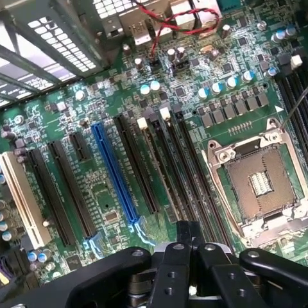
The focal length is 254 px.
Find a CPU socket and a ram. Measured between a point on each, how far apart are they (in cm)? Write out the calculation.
CPU socket: pixel (262, 183), depth: about 22.3 cm
Ram: pixel (162, 169), depth: about 22.2 cm
Difference in the image plane: about 9.0 cm
Depth difference = 22.3 - 22.2 = 0.1 cm
Distance = sqrt(difference in the image plane^2 + depth difference^2) = sqrt(9.0^2 + 0.1^2) = 9.0 cm
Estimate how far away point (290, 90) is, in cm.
22.1
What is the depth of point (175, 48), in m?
0.215
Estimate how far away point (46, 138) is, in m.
0.223
